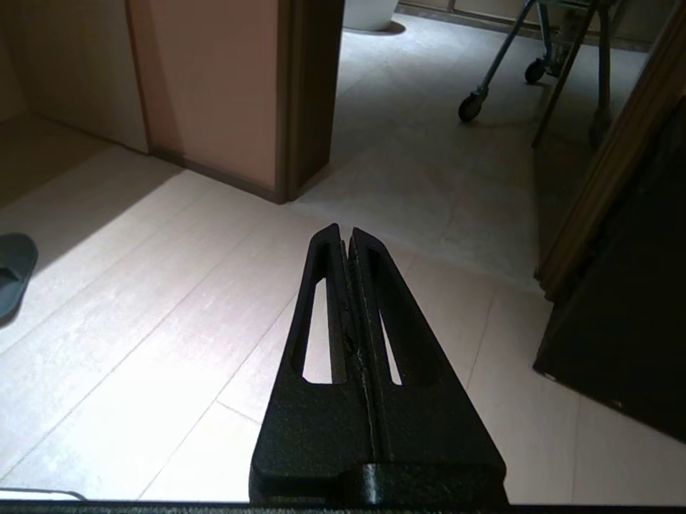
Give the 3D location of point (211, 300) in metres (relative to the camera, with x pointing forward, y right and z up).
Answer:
(0.973, -0.283, -0.094)

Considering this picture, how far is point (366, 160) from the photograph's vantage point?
4.885 ft

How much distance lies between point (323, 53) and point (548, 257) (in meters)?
0.725

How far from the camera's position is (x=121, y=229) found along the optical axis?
3.615 ft

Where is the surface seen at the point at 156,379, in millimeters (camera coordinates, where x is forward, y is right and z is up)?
(819, -340, -223)

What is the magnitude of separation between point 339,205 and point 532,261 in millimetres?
517

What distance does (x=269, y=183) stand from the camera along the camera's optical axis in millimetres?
1234

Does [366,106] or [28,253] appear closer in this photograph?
[28,253]

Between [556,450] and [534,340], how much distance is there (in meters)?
0.240

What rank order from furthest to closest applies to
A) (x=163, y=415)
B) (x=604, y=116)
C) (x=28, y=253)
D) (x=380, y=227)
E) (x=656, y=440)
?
(x=604, y=116), (x=380, y=227), (x=28, y=253), (x=656, y=440), (x=163, y=415)

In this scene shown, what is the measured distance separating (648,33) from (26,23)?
3199mm

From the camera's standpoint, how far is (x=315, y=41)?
3.543 feet

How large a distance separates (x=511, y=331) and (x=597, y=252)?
0.925 feet

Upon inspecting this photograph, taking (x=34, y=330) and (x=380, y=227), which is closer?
(x=34, y=330)

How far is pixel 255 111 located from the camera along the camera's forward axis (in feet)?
3.683

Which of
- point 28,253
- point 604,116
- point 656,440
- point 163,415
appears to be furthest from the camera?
point 604,116

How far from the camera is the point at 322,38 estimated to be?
1.117m

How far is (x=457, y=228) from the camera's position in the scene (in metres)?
1.261

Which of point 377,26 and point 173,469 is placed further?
point 377,26

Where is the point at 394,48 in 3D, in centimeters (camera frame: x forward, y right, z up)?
(243.4, 26.0, 108.9)

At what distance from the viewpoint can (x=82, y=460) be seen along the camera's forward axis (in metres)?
0.693

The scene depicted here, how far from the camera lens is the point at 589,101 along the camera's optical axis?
2.089 meters

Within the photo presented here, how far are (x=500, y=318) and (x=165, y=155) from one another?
102.3 centimetres
